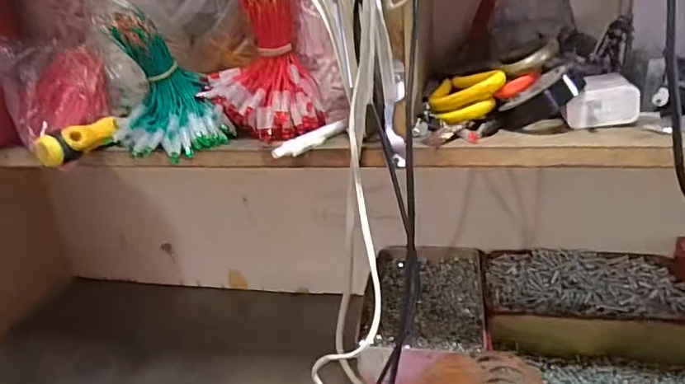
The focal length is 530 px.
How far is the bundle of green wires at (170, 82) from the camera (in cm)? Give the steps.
Endpoints: (111, 11), (195, 154)
True size ~ 14.0 cm
Apparent size = sqrt((195 - 111)**2 + (154 - 11)**2) = 166 px
Distance = focal length * true size / apparent size = 530 * 14.0 / 166 = 44.7 cm
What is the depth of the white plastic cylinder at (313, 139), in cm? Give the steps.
Endpoints: (271, 155), (347, 124)
True size ~ 6.5 cm
Apparent size = sqrt((347 - 271)**2 + (155 - 124)**2) = 82 px
Distance = focal length * true size / apparent size = 530 * 6.5 / 82 = 42.0 cm
